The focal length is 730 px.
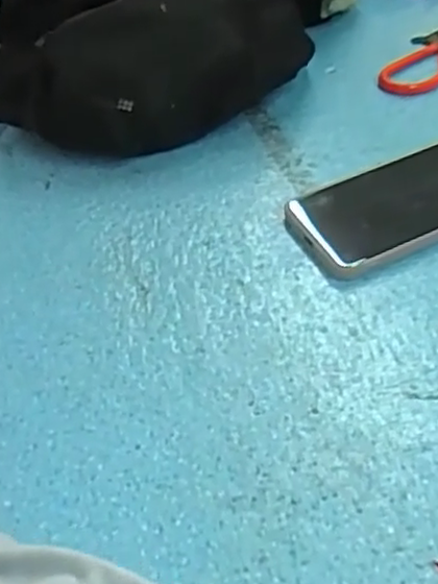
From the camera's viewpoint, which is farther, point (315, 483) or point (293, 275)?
point (293, 275)

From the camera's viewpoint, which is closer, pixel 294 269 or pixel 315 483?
pixel 315 483

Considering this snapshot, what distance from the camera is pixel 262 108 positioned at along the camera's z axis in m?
0.581

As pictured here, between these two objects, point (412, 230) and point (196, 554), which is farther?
point (412, 230)

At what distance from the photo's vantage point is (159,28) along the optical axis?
20.97 inches

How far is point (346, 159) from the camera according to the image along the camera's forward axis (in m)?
0.527

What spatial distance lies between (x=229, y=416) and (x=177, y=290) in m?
0.098

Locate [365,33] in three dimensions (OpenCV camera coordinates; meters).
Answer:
(0.139, -0.245, 0.669)

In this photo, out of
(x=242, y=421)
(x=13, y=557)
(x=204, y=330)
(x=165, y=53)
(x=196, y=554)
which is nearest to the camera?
(x=13, y=557)

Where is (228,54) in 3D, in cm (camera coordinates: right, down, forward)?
(0.7, -17.6, 52.6)

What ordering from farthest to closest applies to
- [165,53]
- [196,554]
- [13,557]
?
[165,53], [196,554], [13,557]

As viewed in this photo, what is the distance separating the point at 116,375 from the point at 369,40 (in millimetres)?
419

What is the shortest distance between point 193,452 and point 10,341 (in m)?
0.136

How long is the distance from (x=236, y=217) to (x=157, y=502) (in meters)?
0.207

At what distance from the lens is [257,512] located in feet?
1.175

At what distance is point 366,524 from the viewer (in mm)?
350

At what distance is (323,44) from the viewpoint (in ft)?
2.109

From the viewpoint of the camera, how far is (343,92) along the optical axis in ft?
1.960

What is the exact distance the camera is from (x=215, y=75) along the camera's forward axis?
52.4 cm

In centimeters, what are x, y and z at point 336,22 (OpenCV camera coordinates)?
(11.3, -25.8, 67.5)

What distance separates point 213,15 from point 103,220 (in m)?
0.193

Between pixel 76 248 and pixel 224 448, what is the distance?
18.2 centimetres

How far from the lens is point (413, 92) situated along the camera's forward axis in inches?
23.07
